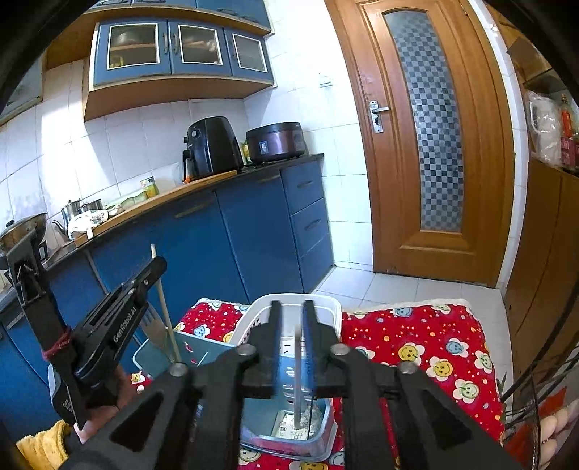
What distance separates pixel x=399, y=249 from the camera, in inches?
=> approximately 47.5 inches
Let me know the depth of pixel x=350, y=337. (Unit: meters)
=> approximately 0.316 meters
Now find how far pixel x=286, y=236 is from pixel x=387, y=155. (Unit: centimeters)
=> approximately 68.3 centimeters
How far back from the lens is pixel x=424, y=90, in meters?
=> approximately 0.726 meters
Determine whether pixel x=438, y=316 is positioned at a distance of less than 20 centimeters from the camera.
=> no
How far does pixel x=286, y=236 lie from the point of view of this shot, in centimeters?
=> approximately 107.5 centimeters
